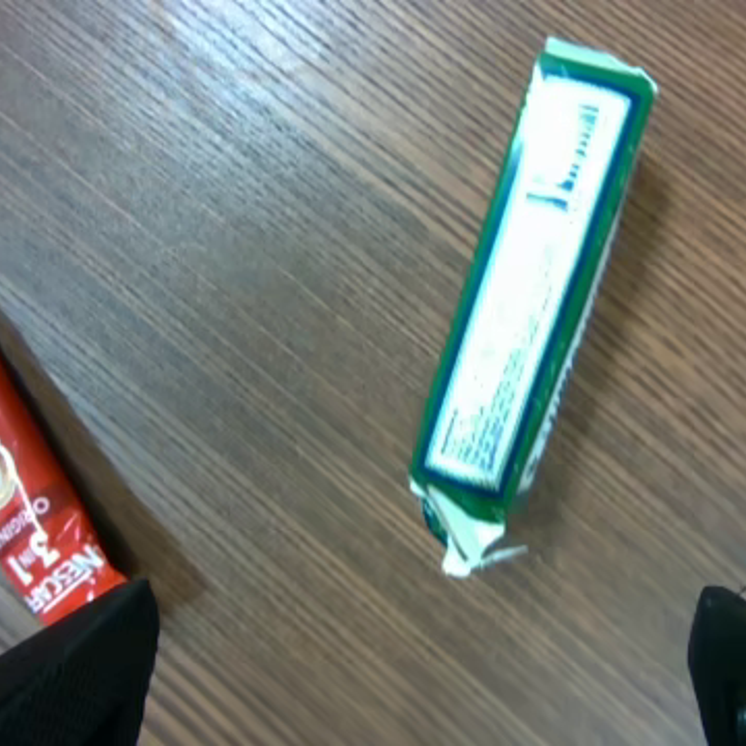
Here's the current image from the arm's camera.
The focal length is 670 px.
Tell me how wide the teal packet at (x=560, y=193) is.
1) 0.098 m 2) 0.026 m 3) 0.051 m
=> 2) 0.026 m
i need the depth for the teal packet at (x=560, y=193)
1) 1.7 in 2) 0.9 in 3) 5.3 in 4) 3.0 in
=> 3) 5.3 in
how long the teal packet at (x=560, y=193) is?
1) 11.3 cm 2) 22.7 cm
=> 1) 11.3 cm
